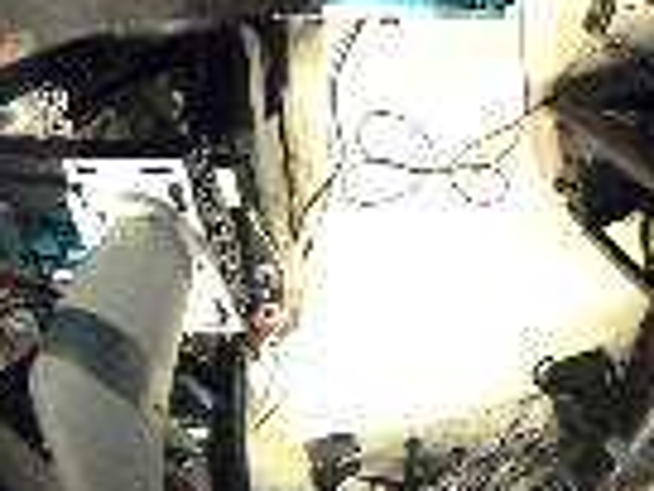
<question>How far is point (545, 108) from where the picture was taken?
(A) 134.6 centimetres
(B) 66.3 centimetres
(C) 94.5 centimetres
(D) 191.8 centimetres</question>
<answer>(C) 94.5 centimetres</answer>
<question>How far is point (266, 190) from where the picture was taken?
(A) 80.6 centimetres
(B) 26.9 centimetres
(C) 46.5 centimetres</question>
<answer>(A) 80.6 centimetres</answer>
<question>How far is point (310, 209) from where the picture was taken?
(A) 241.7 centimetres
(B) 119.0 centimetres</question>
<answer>(B) 119.0 centimetres</answer>
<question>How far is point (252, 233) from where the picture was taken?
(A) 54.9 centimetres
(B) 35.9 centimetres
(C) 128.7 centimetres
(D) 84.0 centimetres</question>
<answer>(D) 84.0 centimetres</answer>
